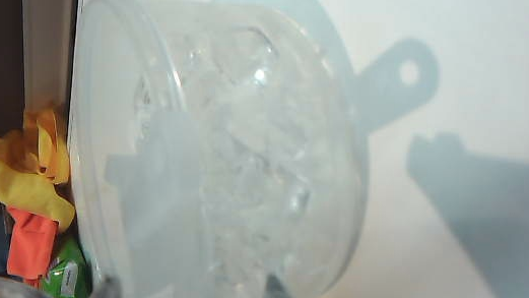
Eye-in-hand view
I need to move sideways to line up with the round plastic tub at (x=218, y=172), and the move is 0.2 cm right.
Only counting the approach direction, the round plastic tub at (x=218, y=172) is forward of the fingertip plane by 5.4 cm.
